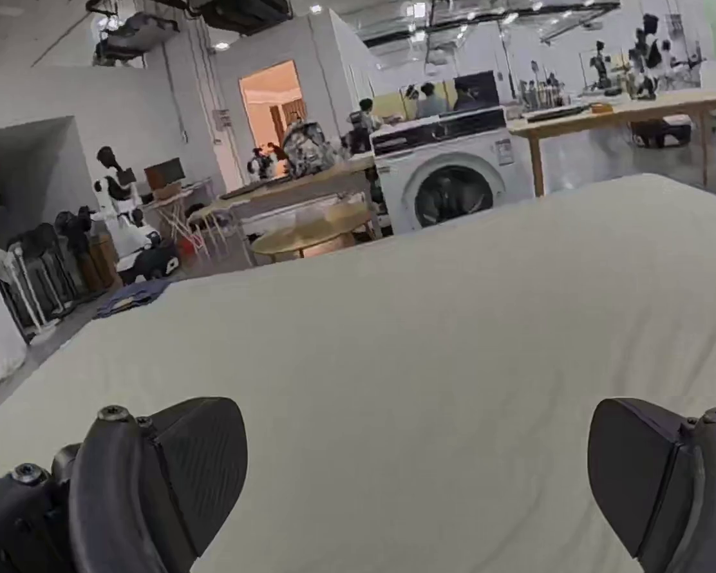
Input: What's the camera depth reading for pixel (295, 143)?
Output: Looks like 5.7 feet.
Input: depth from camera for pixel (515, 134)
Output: 4.4 feet.
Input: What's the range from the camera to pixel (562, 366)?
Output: About 1.4 feet from the camera.
